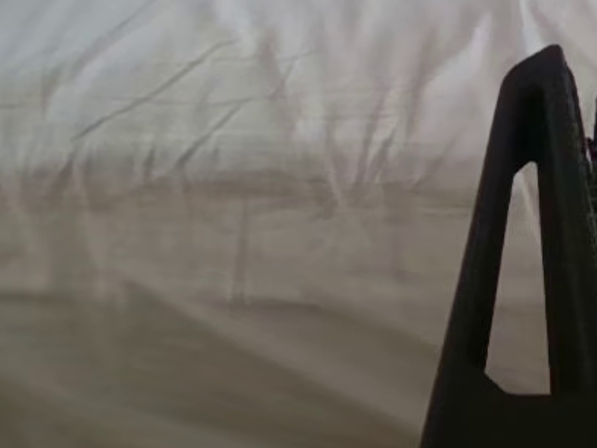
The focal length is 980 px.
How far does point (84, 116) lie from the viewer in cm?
45.9

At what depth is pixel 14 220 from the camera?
0.477 meters

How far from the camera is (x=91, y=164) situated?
1.497 feet

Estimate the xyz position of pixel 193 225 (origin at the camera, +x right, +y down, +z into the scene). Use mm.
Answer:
(-43, 0, 453)

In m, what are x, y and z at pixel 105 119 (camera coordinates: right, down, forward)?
(-0.081, -0.047, 0.456)

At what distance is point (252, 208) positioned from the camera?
0.441m

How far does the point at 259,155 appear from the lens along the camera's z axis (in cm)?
43.3

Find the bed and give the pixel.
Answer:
[334,380]

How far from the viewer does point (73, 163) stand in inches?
18.05

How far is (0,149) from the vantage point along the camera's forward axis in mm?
468

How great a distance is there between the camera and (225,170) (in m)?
0.439
